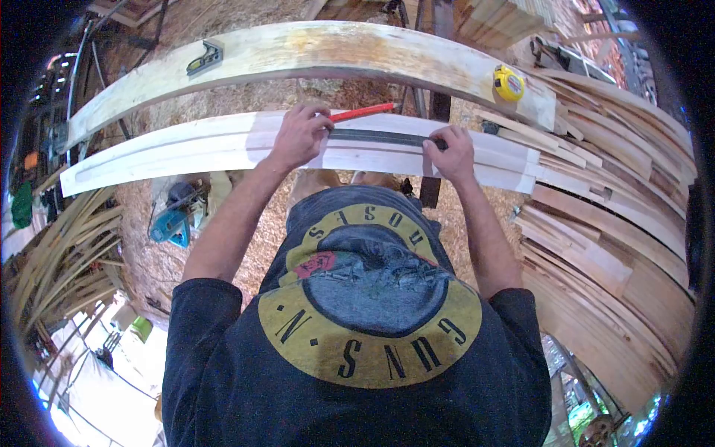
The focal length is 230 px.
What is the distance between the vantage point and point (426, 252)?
0.879ft

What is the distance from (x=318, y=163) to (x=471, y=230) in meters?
0.353

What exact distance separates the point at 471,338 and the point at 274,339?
0.169 metres

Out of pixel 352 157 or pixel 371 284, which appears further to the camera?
pixel 352 157

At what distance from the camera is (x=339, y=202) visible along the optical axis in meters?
0.325

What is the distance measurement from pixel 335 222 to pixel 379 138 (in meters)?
0.276

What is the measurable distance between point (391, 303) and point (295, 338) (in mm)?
94

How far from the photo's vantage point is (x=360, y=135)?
17.79 inches

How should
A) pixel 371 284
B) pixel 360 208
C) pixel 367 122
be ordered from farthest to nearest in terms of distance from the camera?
1. pixel 367 122
2. pixel 360 208
3. pixel 371 284

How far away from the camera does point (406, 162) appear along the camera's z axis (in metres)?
0.491

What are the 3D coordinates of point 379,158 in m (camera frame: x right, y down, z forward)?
(0.059, -0.171, 0.488)

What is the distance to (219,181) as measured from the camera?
67.9 cm

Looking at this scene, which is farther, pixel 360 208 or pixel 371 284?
pixel 360 208

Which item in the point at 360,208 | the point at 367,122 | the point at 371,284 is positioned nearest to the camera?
the point at 371,284

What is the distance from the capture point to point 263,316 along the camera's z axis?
178 mm

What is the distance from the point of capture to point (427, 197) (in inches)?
22.78

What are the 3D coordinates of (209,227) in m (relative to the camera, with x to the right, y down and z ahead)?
(-0.212, -0.012, 0.292)

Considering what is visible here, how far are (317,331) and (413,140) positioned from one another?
44.2 cm

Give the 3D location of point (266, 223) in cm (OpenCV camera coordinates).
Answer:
(-55.2, -7.5, 139.3)

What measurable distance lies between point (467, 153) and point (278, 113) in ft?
1.313

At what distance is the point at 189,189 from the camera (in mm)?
668

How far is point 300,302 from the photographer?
187mm
